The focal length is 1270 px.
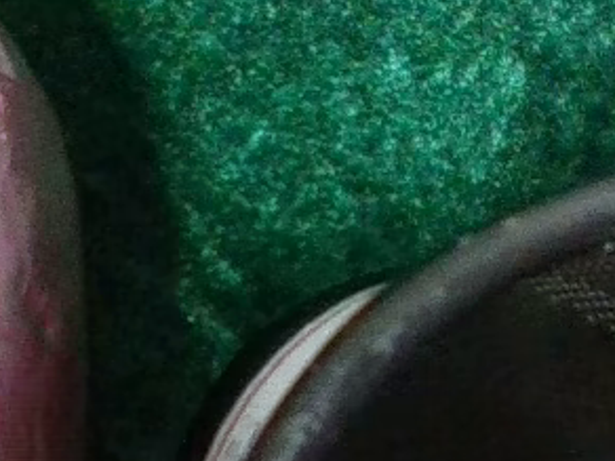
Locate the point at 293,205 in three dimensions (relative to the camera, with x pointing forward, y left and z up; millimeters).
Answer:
(187, 2, 4)

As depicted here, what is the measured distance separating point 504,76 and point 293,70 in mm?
32

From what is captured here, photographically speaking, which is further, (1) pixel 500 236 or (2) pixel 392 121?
(2) pixel 392 121

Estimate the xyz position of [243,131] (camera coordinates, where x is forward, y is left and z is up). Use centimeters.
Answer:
(18.7, 0.9, 1.5)

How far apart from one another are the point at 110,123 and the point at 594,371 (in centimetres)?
7.9

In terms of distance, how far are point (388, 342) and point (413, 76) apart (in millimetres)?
103

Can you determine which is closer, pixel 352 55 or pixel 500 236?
pixel 500 236

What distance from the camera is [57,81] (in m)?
0.184

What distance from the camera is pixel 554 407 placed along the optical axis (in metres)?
0.186

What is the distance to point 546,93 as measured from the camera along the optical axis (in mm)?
195

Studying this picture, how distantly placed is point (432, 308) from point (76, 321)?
71 mm

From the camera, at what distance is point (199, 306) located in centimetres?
18.4

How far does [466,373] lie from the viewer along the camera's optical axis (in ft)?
0.607

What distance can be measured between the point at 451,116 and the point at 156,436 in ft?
0.211

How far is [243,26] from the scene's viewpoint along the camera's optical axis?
7.42 inches

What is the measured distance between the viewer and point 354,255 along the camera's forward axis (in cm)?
18.8

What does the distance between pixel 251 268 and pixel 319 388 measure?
9.2 cm

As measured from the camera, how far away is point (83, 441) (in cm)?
15.8

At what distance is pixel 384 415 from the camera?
18.3cm

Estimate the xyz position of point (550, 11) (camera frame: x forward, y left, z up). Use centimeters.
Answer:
(19.6, -3.7, 3.4)
